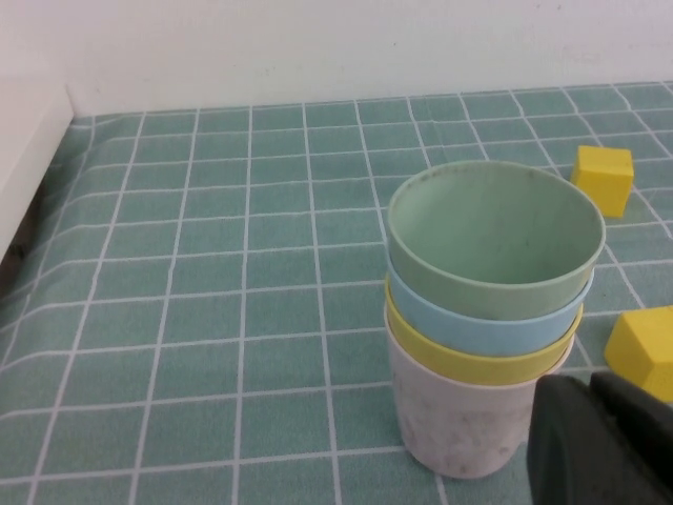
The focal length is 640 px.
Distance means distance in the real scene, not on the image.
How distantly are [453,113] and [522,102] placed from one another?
0.071 m

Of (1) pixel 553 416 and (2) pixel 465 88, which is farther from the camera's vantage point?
(2) pixel 465 88

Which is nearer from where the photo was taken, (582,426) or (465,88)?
(582,426)

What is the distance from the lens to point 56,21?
0.576 meters

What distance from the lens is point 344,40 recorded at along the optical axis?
60.8 cm

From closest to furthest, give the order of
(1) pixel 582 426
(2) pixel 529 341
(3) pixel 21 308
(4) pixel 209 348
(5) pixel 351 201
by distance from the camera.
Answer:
1. (1) pixel 582 426
2. (2) pixel 529 341
3. (4) pixel 209 348
4. (3) pixel 21 308
5. (5) pixel 351 201

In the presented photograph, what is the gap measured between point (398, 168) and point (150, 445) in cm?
30.9

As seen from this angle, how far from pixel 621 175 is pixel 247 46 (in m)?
0.351

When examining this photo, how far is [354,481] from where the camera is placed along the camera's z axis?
0.320 m

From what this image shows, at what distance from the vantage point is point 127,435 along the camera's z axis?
343mm

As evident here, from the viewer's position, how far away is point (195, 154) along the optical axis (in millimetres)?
569

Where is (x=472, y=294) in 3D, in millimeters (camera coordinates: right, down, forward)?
(48, 12, 230)

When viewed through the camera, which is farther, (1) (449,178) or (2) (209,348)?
(2) (209,348)

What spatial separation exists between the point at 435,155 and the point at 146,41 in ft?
0.938

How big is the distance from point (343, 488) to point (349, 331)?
0.345 feet

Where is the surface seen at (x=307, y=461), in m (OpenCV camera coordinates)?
(-0.016, 0.103, 0.329)

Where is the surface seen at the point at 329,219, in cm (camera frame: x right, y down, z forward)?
(-0.7, -3.1, 49.0)

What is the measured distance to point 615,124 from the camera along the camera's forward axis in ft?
1.947

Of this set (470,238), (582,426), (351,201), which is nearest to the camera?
(582,426)

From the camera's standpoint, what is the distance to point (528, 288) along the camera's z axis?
22.5 centimetres

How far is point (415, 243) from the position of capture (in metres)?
0.286

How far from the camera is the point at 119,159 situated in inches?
22.21

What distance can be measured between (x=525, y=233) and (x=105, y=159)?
0.408 metres
